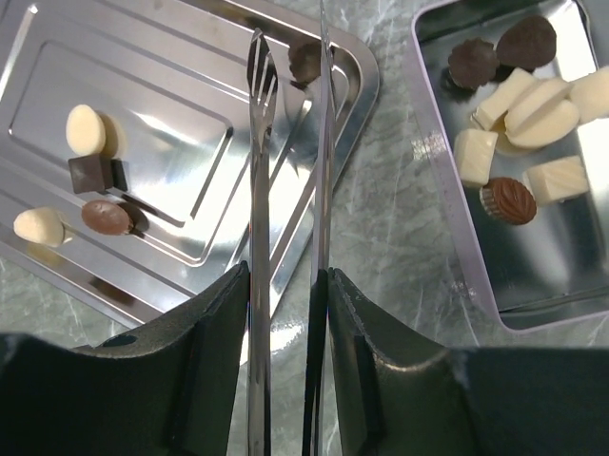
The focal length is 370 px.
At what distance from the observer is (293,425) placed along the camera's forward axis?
27.4 centimetres

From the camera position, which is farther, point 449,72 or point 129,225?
point 129,225

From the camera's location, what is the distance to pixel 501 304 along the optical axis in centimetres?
24.7

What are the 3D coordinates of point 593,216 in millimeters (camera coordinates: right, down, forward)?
(188, -9, 238)

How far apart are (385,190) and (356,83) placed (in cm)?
7.7

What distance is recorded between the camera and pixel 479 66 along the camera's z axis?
22.6 centimetres

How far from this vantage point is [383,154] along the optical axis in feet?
0.85

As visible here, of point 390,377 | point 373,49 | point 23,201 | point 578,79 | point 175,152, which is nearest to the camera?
point 390,377

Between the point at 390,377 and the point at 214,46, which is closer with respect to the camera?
the point at 390,377

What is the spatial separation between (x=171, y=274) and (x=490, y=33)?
0.921 ft

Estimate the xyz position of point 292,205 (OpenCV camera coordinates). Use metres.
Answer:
(-0.008, -0.018, 0.269)

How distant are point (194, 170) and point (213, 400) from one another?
215 mm

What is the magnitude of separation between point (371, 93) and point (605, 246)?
0.18 meters

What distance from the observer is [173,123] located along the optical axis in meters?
0.28

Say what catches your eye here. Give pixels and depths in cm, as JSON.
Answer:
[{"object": "steel tray", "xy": [171, 142], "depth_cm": 28.2}]

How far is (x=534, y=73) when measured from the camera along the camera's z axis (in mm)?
238

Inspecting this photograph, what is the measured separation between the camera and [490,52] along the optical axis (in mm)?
224

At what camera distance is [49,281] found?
0.29 m
